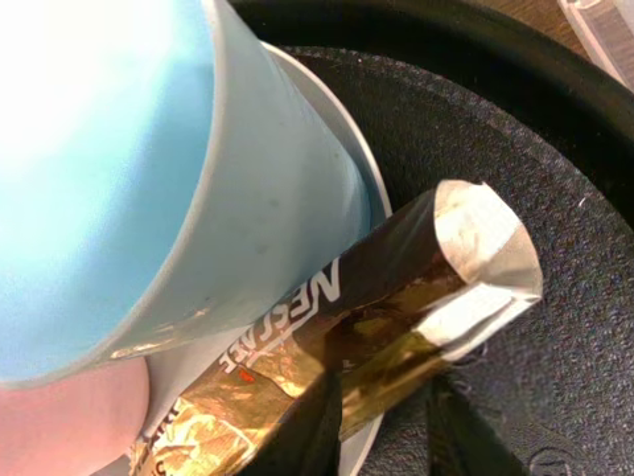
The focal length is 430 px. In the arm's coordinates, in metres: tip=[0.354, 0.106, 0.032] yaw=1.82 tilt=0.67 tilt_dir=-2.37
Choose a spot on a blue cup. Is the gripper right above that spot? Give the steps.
Blue cup: at (135, 172)
Spot straight below the gripper: (385, 390)
Offset right in the picture ~ -0.053 m
Offset up in the picture ~ 0.050 m
Picture right, in the arm's axes = (cos(yaw), sin(yaw)) = (cos(1.82), sin(1.82)) = (-0.247, 0.969)
Picture up, in the arm's axes = (-sin(yaw), cos(yaw)) = (-0.969, -0.247)
Move = offset right * picture right + offset up * picture up = -0.053 * (-0.247, 0.969) + 0.050 * (-0.969, -0.247) = (-0.035, -0.064) m
New position = tip + move = (0.354, 0.106) + (-0.035, -0.064) = (0.319, 0.042) m
Length of the move = sqrt((-0.035)**2 + (-0.064)**2) = 0.073 m
Lined up (within 0.02 m)? 0.073 >= 0.02, so no
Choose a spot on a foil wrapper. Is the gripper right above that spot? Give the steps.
Foil wrapper: at (357, 329)
Spot straight below the gripper: (385, 390)
Offset right in the picture ~ -0.004 m
Offset up in the picture ~ 0.014 m
Picture right, in the arm's axes = (cos(yaw), sin(yaw)) = (cos(1.82), sin(1.82)) = (-0.247, 0.969)
Picture up, in the arm's axes = (-sin(yaw), cos(yaw)) = (-0.969, -0.247)
Move = offset right * picture right + offset up * picture up = -0.004 * (-0.247, 0.969) + 0.014 * (-0.969, -0.247) = (-0.013, -0.007) m
New position = tip + move = (0.354, 0.106) + (-0.013, -0.007) = (0.341, 0.099) m
Length of the move = sqrt((-0.013)**2 + (-0.007)**2) = 0.015 m
Lined up (within 0.02 m)? 0.015 < 0.02, so yes
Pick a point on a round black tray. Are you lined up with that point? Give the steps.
Round black tray: at (596, 370)
Spot straight below the gripper: (385, 390)
Offset right in the picture ~ 0.046 m
Offset up in the picture ~ 0.003 m
Picture right, in the arm's axes = (cos(yaw), sin(yaw)) = (cos(1.82), sin(1.82)) = (-0.247, 0.969)
Picture up, in the arm's axes = (-sin(yaw), cos(yaw)) = (-0.969, -0.247)
Move = offset right * picture right + offset up * picture up = 0.046 * (-0.247, 0.969) + 0.003 * (-0.969, -0.247) = (-0.014, 0.044) m
New position = tip + move = (0.354, 0.106) + (-0.014, 0.044) = (0.340, 0.150) m
Length of the move = sqrt((-0.014)**2 + 0.044**2) = 0.046 m
Lined up (within 0.02 m)? 0.046 >= 0.02, so no
